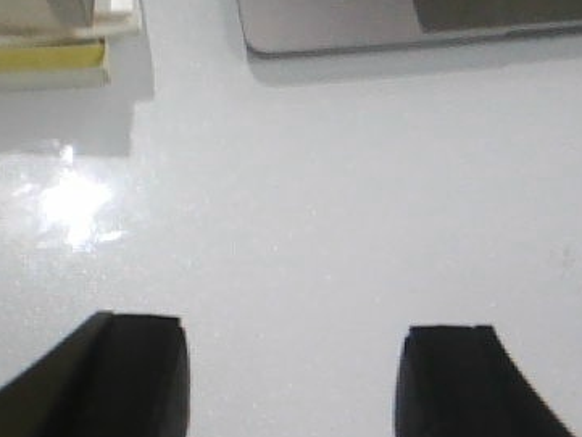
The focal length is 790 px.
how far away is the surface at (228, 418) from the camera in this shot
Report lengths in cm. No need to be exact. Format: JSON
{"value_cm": 30}
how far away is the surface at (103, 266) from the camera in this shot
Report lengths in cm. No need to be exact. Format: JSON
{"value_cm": 32}
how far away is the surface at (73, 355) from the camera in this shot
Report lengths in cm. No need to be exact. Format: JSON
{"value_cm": 10}
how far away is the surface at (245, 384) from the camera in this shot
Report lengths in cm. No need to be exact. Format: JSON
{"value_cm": 30}
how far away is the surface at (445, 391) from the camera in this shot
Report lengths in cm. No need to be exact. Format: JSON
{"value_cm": 10}
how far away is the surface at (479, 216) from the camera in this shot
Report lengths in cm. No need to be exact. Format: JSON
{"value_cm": 34}
